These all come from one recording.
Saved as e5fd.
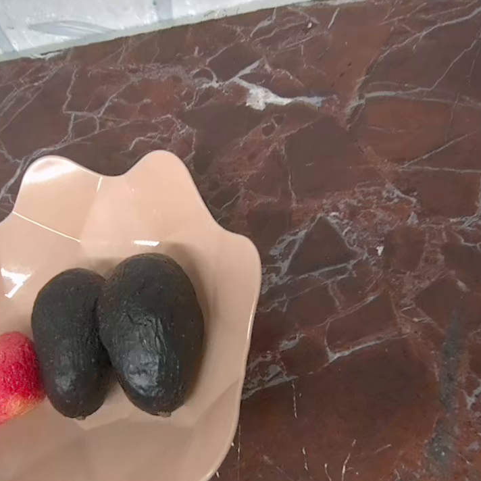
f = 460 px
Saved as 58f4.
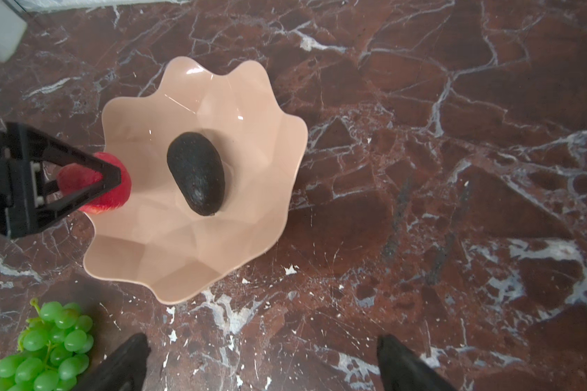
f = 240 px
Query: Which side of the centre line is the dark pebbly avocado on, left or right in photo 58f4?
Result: left
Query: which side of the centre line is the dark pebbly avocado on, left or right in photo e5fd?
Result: left
